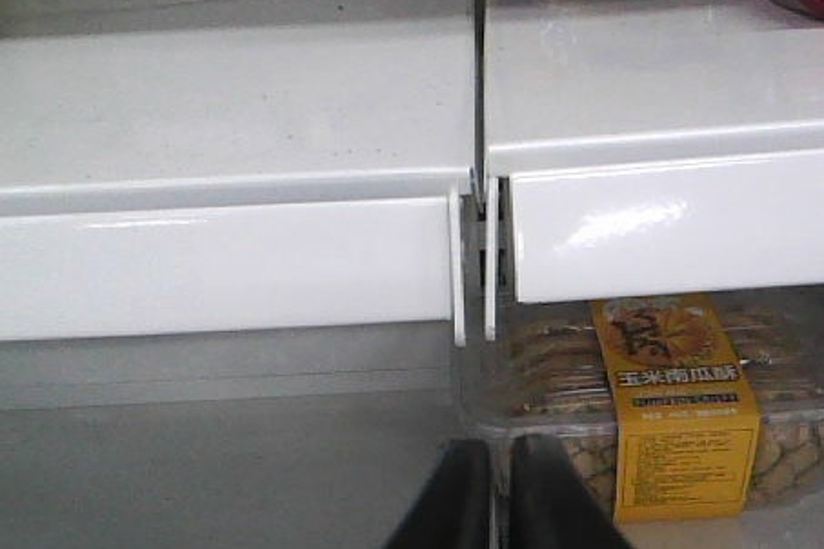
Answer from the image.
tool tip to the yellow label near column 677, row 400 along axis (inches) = 12.5
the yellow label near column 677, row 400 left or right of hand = right
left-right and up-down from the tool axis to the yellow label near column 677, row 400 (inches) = right: 3.8 / down: 6.3
